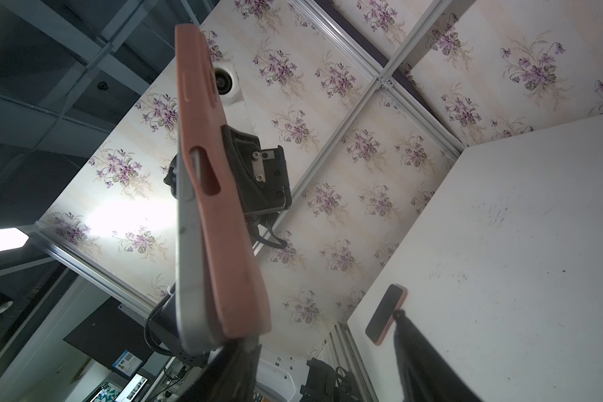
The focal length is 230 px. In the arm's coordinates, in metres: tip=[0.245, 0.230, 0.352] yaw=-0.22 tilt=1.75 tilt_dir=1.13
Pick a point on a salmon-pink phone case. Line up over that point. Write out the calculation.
Salmon-pink phone case: at (240, 296)
Where the gripper would land: below the picture
Gap right in the picture ≈ 0.003 m
Gap up in the picture ≈ -0.019 m, after correcting for the viewing angle (in raw pixels, the point is above the landing spot)
Picture right, in the arm's axes = (cos(yaw), sin(yaw)) = (cos(-0.22), sin(-0.22)) = (0.976, -0.218)
Picture up, in the arm's axes = (-sin(yaw), cos(yaw)) = (0.218, 0.976)
Move = gap right × picture right + gap up × picture up = 0.003 × (0.976, -0.218) + (-0.019) × (0.218, 0.976) = (-0.001, -0.019) m
Goal = tip + move = (0.245, 0.230) + (-0.001, -0.019) = (0.244, 0.211) m
Length of the move = √((-0.001)² + (-0.019)²) = 0.019 m
Lined up to begin with (within 0.02 m)? 0.019 < 0.02, so yes
